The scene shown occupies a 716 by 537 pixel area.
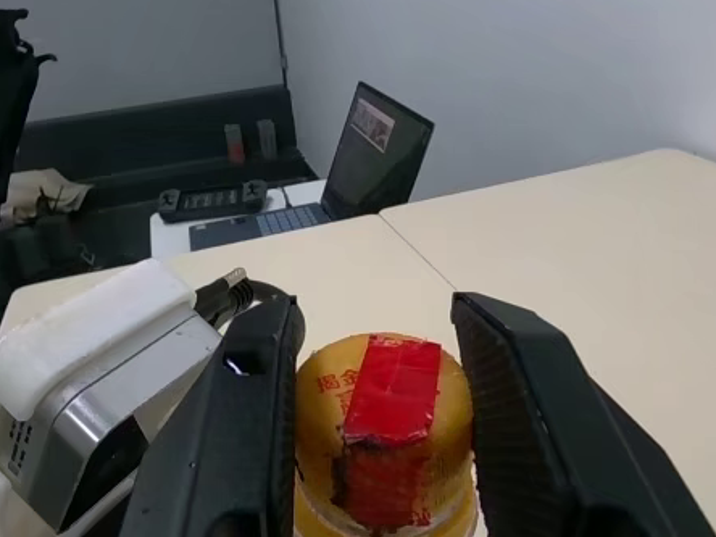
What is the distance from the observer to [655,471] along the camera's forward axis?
65mm

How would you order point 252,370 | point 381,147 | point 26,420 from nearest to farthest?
point 252,370, point 26,420, point 381,147

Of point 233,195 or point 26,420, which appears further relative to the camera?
point 233,195

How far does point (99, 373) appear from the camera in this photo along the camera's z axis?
0.104 m

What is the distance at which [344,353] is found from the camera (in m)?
0.093

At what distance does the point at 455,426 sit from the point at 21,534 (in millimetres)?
89

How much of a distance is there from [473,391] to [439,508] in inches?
0.65

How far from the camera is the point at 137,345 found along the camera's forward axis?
11.0 centimetres

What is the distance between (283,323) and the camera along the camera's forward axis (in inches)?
3.31

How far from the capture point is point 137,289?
0.375 ft

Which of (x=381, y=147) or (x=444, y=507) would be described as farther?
(x=381, y=147)

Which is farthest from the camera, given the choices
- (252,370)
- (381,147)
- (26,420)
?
(381,147)

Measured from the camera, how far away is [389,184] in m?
0.917

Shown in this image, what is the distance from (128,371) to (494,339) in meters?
0.062

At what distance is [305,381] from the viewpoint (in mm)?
90

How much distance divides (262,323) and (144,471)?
0.027 meters

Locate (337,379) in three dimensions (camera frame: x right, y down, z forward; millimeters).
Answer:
(-3, 15, 89)

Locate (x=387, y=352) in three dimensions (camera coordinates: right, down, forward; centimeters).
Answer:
(0.4, 1.2, 9.3)

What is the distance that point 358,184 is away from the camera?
991mm

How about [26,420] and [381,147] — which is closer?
[26,420]

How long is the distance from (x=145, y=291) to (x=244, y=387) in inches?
2.08

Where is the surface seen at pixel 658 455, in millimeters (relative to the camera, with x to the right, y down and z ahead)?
(30, 19, 66)
